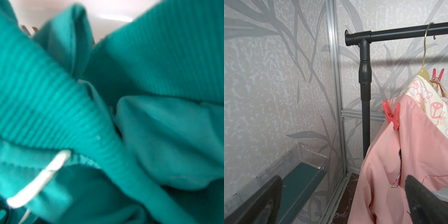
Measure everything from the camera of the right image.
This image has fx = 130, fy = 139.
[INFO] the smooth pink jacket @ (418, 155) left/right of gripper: right
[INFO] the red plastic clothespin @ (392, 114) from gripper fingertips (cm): 17.9
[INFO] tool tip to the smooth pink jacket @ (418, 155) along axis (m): 0.137
